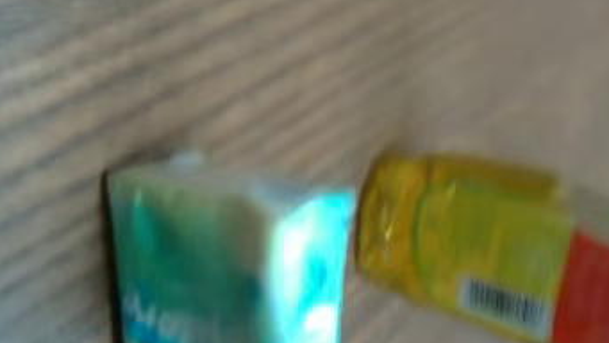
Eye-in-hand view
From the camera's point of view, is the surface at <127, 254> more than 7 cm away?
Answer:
Yes
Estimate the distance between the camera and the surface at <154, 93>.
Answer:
Roughly 13.8 cm from the viewpoint.
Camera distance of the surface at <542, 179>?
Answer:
Its depth is about 19.9 cm.
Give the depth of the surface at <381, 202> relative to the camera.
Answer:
Close to 22.3 cm.
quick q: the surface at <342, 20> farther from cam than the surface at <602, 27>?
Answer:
No
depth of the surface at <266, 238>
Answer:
The camera is 10.8 cm from the surface at <266, 238>.
